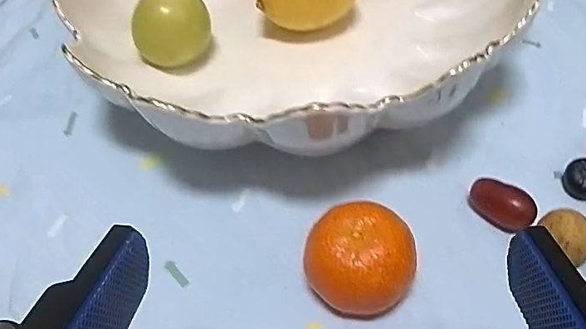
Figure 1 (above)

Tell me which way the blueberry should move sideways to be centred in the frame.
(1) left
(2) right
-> 1
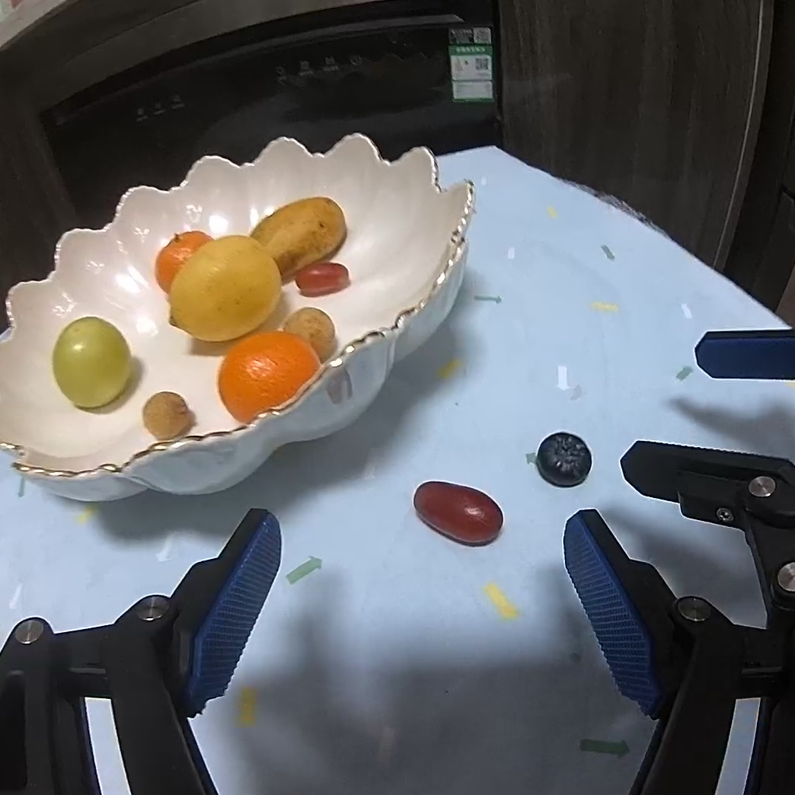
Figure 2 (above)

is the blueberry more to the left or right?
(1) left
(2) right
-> 2
